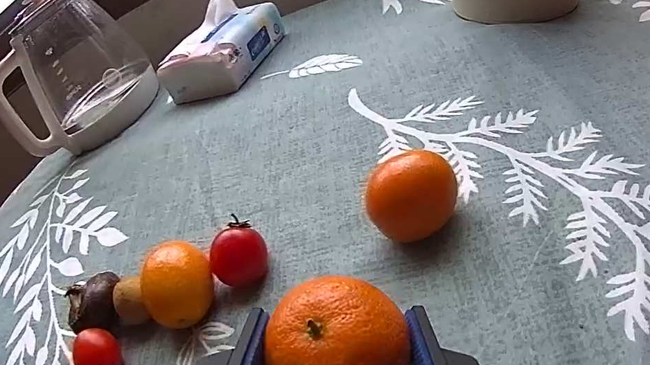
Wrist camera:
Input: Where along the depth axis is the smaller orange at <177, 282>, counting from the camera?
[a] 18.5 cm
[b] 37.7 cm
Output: [a] 18.5 cm
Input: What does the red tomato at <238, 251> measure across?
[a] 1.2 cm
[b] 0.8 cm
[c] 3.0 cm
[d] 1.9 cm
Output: [c] 3.0 cm
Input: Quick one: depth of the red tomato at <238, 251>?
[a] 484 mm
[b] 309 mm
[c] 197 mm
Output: [c] 197 mm
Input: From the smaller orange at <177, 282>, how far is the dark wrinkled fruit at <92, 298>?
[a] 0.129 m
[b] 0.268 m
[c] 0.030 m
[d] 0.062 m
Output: [d] 0.062 m
